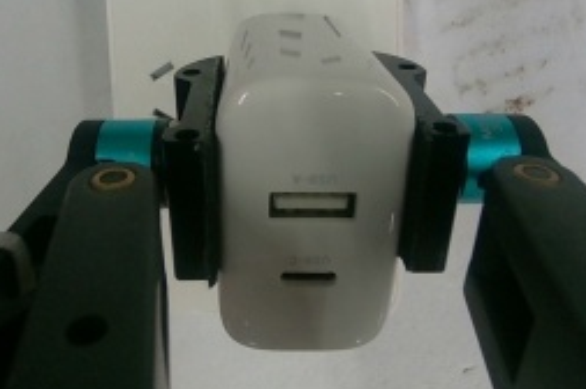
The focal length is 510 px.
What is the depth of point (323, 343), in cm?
9.6
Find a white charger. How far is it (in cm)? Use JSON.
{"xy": [313, 107], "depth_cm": 8.1}
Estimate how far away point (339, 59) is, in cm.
8.9
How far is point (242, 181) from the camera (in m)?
0.09
